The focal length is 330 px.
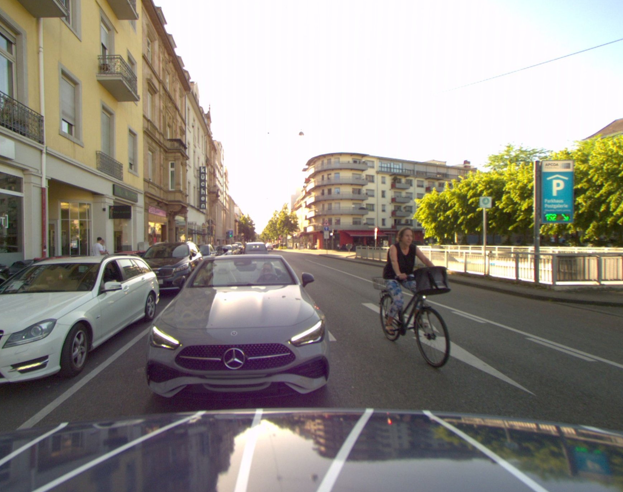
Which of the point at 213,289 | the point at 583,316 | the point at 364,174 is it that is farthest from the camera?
the point at 364,174

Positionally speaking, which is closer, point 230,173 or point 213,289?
point 213,289

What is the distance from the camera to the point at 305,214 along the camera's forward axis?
75.9 meters

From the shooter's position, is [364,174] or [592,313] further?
[364,174]

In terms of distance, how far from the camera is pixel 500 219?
29.5 metres

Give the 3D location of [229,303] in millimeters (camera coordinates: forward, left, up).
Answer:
(3820, 1025, -689)

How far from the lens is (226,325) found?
3.10m

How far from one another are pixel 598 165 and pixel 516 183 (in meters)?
5.68

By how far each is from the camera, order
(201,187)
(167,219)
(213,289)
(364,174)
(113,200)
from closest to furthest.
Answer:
(213,289) → (113,200) → (167,219) → (201,187) → (364,174)

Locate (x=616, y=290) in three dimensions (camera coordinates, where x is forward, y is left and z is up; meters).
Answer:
(10.97, -8.59, -1.28)

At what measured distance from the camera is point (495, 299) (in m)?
10.6

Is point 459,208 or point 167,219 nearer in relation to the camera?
point 167,219

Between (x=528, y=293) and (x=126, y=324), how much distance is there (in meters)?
11.3

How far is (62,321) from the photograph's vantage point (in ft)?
11.5

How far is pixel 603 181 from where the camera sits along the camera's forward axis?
21036mm

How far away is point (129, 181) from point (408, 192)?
6437 centimetres

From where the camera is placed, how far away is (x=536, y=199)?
11490mm

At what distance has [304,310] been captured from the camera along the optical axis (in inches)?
149

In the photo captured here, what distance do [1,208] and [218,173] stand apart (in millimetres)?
46387

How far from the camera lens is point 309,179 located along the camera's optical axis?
73033mm

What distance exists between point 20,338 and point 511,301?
1138 centimetres

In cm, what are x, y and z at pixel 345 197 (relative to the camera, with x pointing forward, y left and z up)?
(6161, -554, 893)

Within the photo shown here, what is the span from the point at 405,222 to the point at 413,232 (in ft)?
10.8
